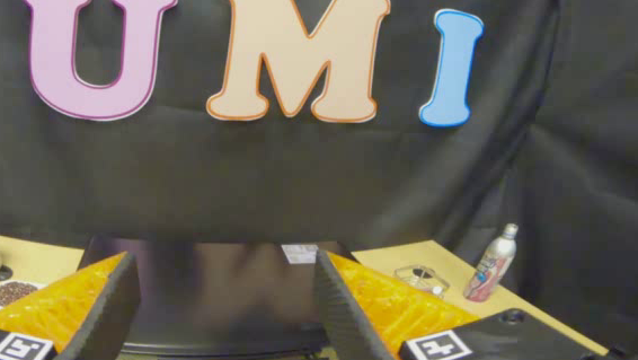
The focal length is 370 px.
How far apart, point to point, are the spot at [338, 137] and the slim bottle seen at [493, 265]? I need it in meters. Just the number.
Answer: 0.440
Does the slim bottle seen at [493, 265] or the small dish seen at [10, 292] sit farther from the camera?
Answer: slim bottle
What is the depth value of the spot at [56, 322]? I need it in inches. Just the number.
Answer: 3.1
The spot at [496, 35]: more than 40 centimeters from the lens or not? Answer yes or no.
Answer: yes
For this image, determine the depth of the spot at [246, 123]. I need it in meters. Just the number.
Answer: 0.670
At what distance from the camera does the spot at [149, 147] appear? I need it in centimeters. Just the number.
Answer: 62.9
